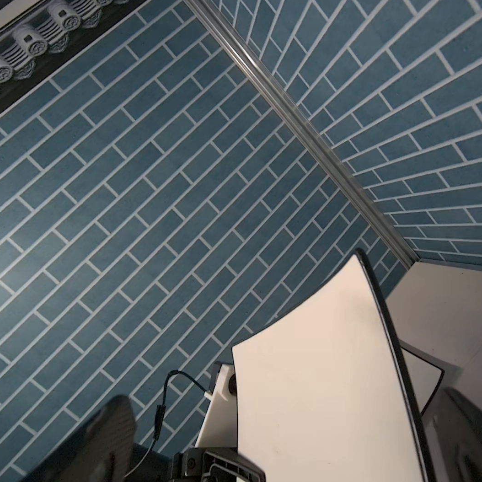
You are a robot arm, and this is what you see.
the plate seen at (323, 394) sideways correction:
27 millimeters to the right
fingertips to the plate seen at (323, 394) along approach axis:
58 millimeters
